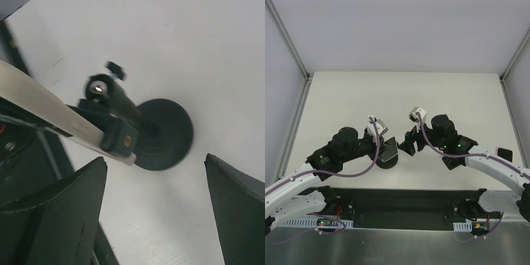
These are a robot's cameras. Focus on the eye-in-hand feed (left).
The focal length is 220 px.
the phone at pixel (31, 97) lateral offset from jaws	left: 5 centimetres
